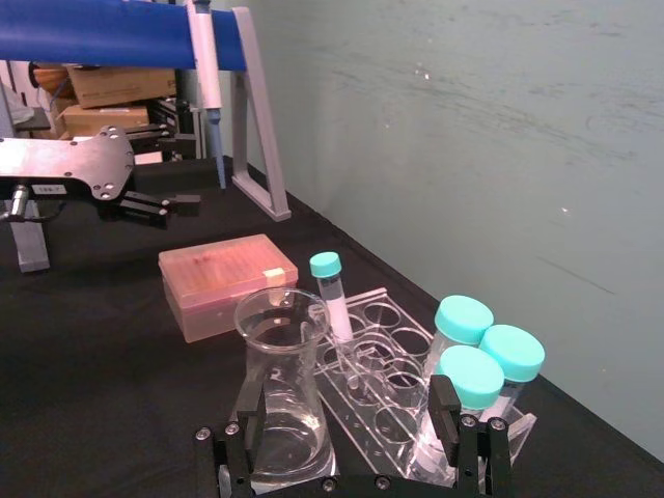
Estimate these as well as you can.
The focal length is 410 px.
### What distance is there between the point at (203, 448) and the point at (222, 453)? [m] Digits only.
0.007

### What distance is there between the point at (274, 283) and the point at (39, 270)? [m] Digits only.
0.267

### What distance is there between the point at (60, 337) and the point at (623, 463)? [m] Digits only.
0.475

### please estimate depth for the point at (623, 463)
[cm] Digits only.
30.9

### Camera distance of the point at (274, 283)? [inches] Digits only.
15.6

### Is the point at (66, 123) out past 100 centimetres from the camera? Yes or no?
yes

